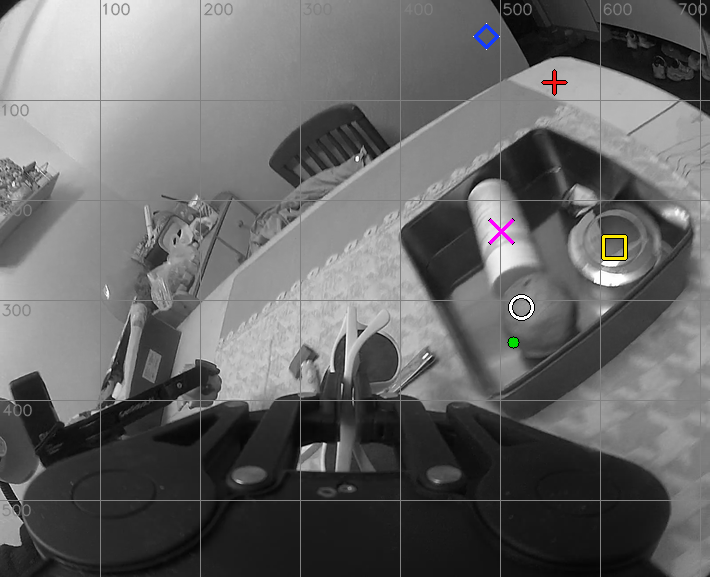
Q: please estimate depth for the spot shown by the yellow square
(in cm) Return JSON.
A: {"value_cm": 17.0}
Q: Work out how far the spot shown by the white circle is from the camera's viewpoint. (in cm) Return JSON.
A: {"value_cm": 18.1}
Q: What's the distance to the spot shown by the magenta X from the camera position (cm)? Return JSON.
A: {"value_cm": 22.5}
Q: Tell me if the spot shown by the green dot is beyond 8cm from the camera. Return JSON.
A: {"value": true}
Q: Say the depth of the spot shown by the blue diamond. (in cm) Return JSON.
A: {"value_cm": 83.2}
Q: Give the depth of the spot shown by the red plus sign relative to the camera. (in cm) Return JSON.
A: {"value_cm": 33.6}
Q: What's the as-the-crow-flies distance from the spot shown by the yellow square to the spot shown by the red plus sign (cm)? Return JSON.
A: {"value_cm": 35.7}
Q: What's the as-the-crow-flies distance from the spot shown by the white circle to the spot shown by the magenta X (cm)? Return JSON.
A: {"value_cm": 7.2}
